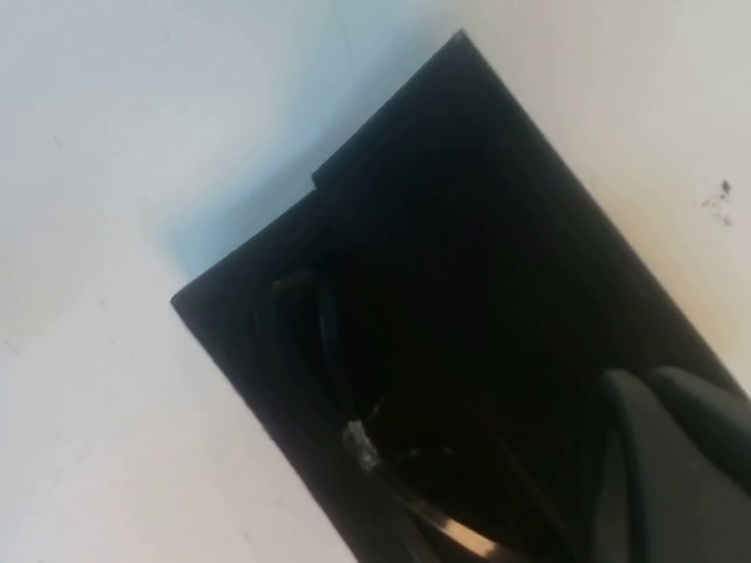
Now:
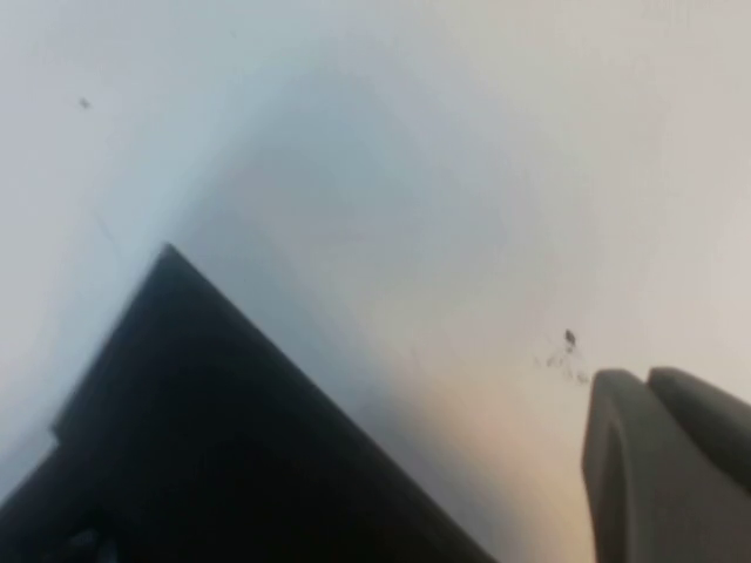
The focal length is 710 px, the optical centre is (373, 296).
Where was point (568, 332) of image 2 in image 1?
[725, 182]
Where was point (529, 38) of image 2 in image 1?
out of view
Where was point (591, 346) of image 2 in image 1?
[740, 197]
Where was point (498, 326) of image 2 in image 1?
[662, 167]
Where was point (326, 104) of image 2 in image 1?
out of view
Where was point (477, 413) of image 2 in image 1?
[629, 236]
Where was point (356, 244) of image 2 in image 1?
[550, 75]
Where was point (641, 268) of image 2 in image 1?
out of view
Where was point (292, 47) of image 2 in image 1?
out of view
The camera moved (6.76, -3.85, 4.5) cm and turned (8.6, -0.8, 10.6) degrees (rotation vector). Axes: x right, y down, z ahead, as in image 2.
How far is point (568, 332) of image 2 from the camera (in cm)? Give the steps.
Same point in image 1: (725, 182)
Lens distortion: small
Corrected for the turn = (725, 182) rotated by (-8.6, 0.8, -10.6) degrees = (713, 226)
Disparity in x = 713 − 568 = 145 px
Pixels from centre = 713 − 373 = 340 px
Depth = (focal length × move right − pixels from centre × move ahead) ÷ disparity = (710 × 6.76 − 340 × 4.5) ÷ 145 = (4799.6 − 1530) ÷ 145 = 3269.6 ÷ 145 = 22.5 cm
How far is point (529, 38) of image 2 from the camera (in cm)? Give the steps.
Same point in image 1: out of view, so can't triangulate
Depth by eye ≈ 25.1 cm
